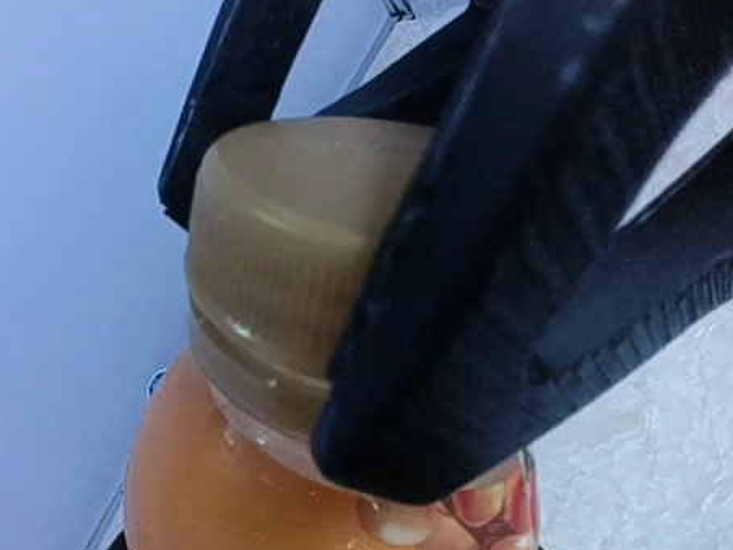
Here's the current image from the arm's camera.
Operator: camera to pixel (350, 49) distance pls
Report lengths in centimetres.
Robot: Around 88.9 centimetres.
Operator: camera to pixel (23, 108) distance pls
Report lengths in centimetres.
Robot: Around 50.8 centimetres.
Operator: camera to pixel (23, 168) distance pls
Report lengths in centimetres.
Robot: Around 52.0 centimetres.
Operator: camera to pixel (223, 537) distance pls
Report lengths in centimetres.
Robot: Around 6.3 centimetres.
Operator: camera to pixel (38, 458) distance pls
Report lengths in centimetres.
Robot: Around 57.6 centimetres.
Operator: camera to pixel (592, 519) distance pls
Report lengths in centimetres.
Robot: Around 39.6 centimetres.
